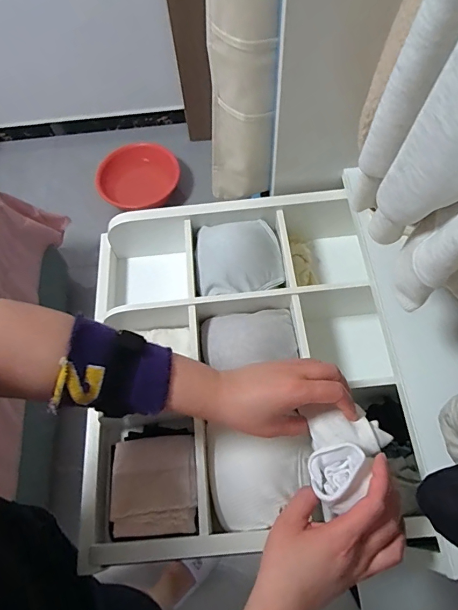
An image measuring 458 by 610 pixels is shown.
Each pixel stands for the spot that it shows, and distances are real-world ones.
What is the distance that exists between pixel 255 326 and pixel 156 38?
169.1cm

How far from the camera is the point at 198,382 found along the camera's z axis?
38.2 centimetres

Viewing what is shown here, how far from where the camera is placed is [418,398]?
1.541 feet

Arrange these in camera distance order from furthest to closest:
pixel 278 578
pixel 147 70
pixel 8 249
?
pixel 147 70, pixel 8 249, pixel 278 578

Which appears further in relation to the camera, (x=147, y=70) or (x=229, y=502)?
(x=147, y=70)

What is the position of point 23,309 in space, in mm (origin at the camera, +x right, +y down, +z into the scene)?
(-173, 3, 352)

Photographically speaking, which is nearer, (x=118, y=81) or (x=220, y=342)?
(x=220, y=342)

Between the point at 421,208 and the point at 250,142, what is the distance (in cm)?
34.8

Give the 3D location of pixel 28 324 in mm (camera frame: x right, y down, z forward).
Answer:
(-168, 16, 350)

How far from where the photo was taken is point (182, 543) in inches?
16.67

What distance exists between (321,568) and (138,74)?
205.3cm

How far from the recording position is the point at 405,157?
0.296 meters

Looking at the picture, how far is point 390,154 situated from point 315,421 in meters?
0.254

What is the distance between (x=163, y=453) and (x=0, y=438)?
690 mm

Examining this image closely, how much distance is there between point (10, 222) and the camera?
4.073ft

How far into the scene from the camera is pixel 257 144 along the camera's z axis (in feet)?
1.951

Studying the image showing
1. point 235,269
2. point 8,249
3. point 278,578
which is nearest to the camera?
point 278,578

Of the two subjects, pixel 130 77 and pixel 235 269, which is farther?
pixel 130 77

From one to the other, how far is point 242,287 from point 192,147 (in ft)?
5.408

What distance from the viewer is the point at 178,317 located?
0.604m

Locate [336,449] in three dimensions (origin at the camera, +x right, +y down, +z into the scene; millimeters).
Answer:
(106, 143, 413)

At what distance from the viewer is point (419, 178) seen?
11.37 inches

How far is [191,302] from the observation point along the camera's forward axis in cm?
55.3
